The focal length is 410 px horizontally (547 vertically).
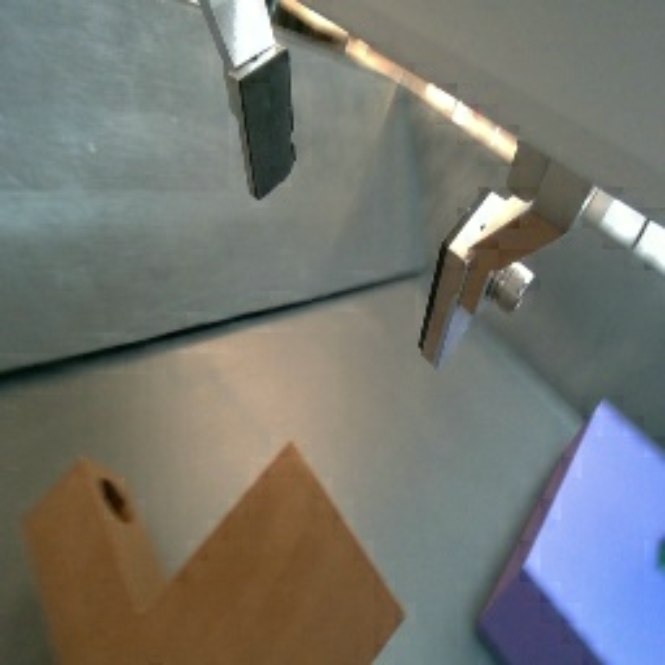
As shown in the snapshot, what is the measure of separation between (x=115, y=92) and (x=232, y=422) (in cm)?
19.7

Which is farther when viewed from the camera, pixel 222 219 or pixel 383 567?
pixel 222 219

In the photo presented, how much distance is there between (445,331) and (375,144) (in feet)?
1.399

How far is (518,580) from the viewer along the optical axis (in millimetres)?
221

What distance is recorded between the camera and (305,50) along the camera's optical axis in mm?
433

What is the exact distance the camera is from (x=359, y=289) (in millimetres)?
467

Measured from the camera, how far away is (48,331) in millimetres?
245

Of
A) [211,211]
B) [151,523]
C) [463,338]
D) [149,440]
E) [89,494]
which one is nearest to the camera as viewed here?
[89,494]

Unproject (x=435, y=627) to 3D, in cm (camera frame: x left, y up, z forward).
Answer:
(-6.5, -13.1, 23.7)

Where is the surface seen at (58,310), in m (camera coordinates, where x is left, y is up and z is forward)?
(0.166, 0.010, 0.250)

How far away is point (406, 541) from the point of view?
0.883 ft

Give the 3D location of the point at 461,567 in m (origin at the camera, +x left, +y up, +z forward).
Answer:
(-0.092, -0.120, 0.273)

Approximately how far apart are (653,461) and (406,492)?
234 mm

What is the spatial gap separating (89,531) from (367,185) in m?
0.409

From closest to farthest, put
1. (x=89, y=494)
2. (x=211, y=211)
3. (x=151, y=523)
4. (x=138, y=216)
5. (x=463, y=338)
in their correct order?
(x=89, y=494) → (x=151, y=523) → (x=138, y=216) → (x=211, y=211) → (x=463, y=338)

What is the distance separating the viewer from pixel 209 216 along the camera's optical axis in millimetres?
330

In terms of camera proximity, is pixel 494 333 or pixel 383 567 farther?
pixel 494 333

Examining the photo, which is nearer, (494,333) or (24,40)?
(24,40)

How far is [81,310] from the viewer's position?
0.259 m

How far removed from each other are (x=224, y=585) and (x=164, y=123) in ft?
0.887

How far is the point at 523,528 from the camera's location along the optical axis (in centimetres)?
32.0

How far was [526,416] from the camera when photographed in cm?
42.9

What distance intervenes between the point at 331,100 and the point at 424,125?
169 mm
